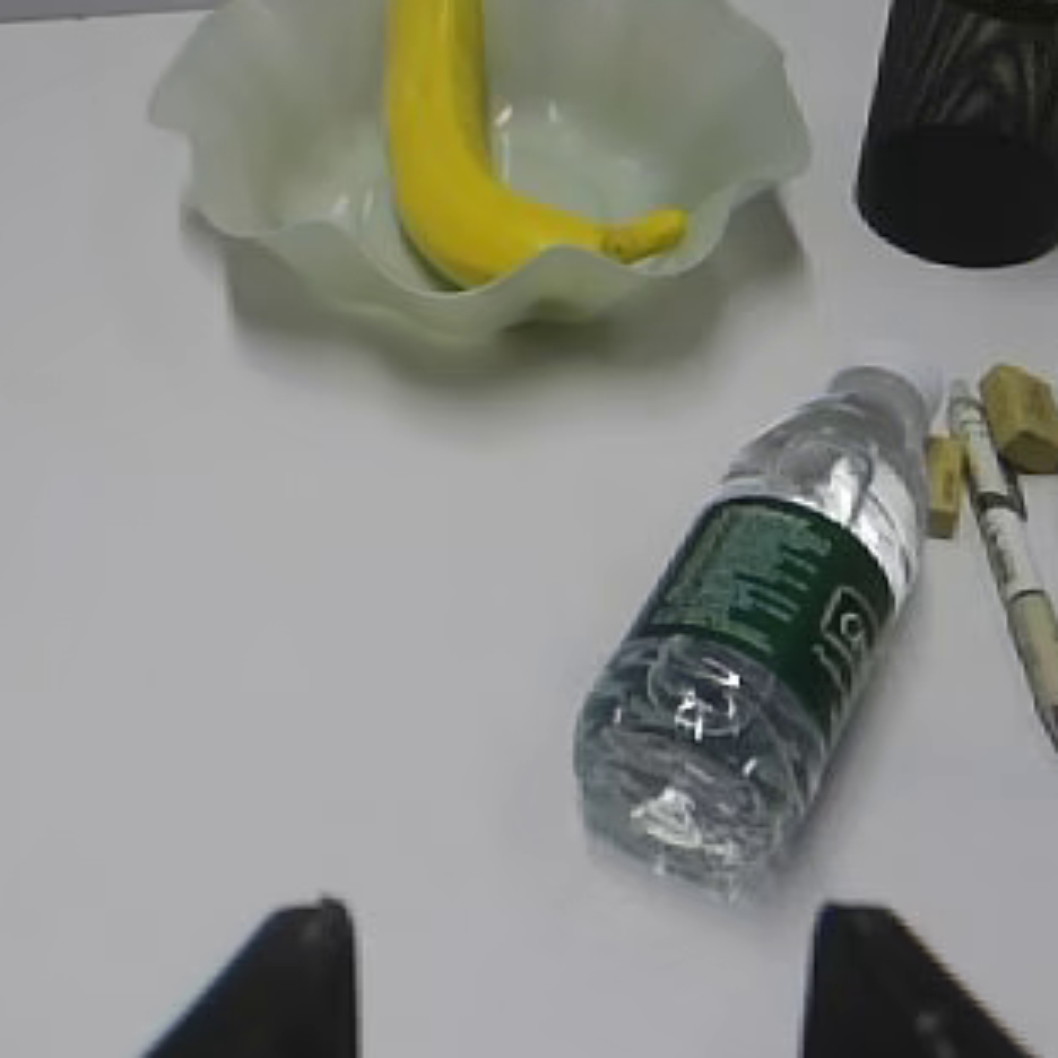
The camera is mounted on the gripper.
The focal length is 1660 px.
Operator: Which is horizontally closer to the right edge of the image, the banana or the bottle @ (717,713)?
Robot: the bottle
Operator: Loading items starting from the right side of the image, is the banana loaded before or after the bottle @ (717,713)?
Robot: after
